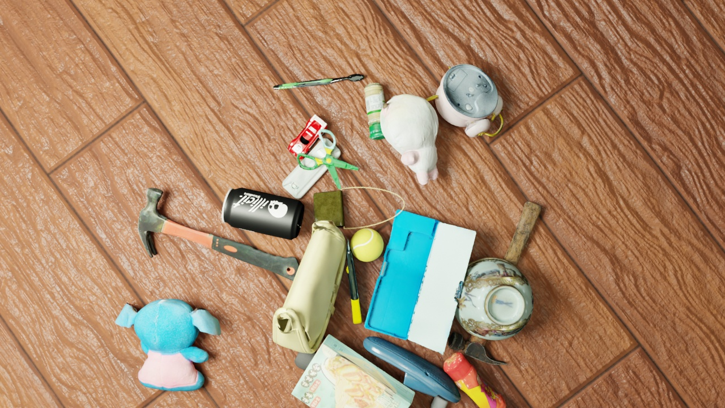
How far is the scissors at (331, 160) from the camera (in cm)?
103.2
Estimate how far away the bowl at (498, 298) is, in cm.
96.9
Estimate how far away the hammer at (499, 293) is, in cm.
103.5
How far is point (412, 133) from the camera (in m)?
0.95
